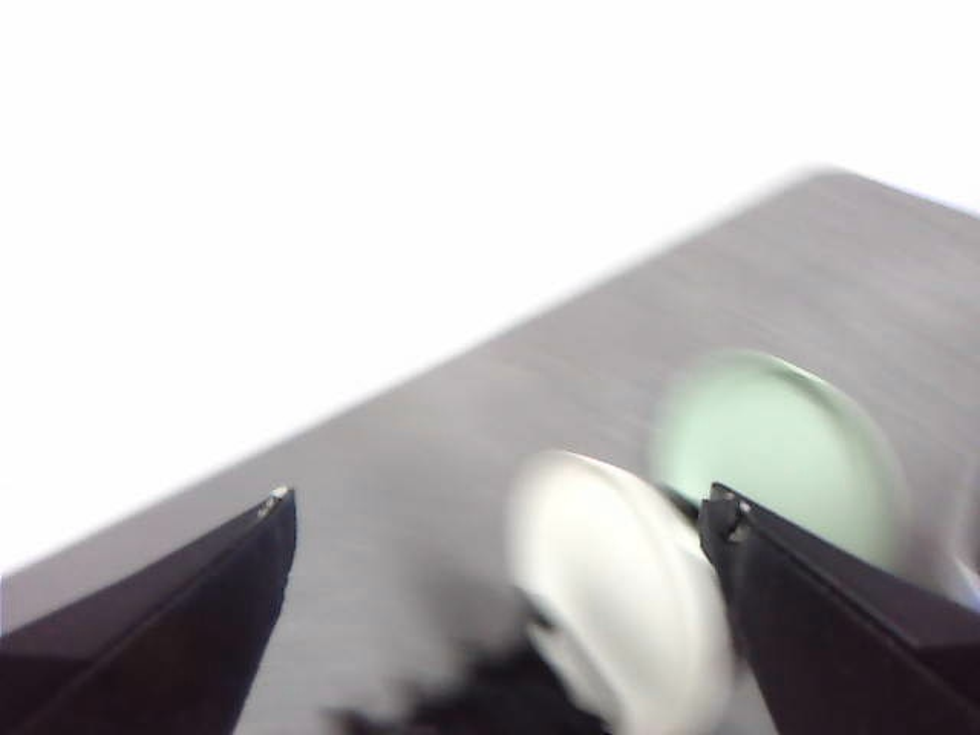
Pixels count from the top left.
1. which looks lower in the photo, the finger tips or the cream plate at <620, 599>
the cream plate at <620, 599>
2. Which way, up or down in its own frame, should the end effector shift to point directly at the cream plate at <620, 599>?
down
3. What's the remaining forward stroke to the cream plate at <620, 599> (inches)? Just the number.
12.2
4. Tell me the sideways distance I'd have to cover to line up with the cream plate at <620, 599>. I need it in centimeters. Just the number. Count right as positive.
8.9
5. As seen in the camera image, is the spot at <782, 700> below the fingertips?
yes
